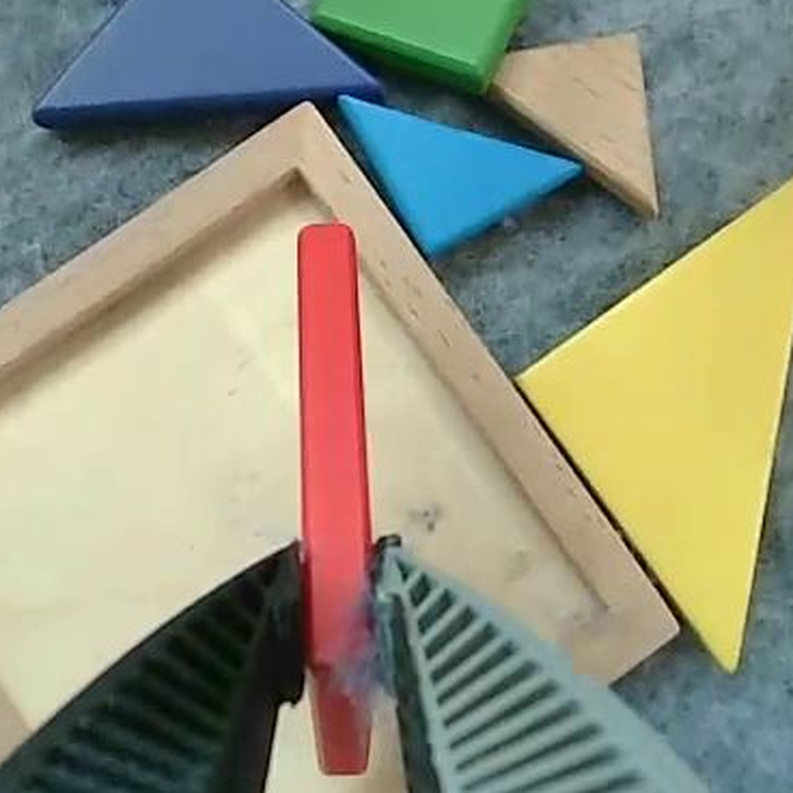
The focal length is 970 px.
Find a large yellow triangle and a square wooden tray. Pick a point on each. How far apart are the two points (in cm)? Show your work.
Large yellow triangle: at (660, 399), depth ≈ 18.0 cm
Square wooden tray: at (87, 460), depth ≈ 18.2 cm
Difference in the image plane ≈ 10.7 cm
Depth difference = 18.2 − 18.0 = 0.2 cm
Total distance = √(difference in the image plane² + depth difference²) = √(10.7² + 0.2²) = 10.7 cm
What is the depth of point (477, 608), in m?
0.114
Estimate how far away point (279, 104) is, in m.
0.182
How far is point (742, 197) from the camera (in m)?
0.191
